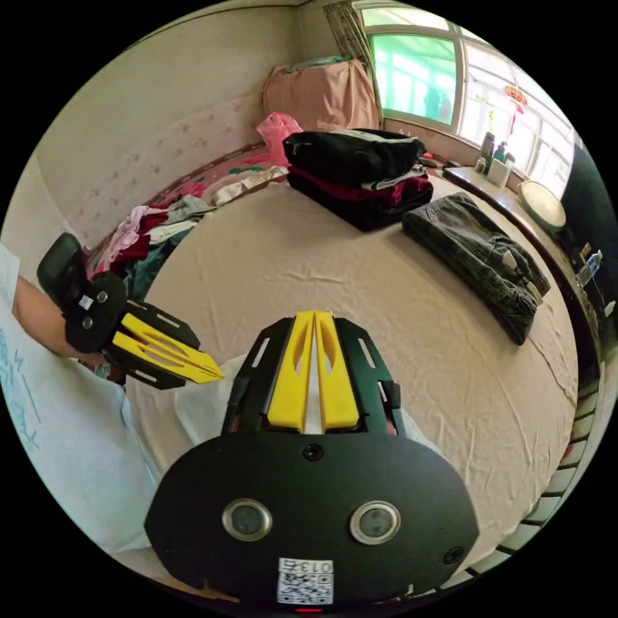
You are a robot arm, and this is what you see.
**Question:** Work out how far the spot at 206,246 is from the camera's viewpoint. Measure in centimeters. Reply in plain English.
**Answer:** The range from the camera to the spot at 206,246 is 39.1 centimeters.

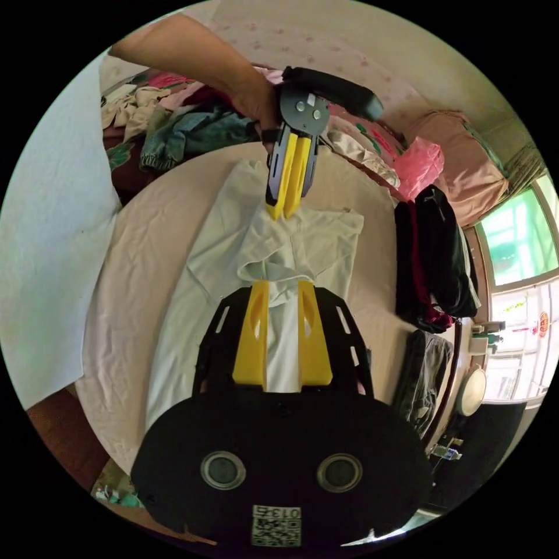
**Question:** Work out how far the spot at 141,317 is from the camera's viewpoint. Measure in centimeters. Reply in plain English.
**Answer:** The range from the camera to the spot at 141,317 is 18.2 centimeters.

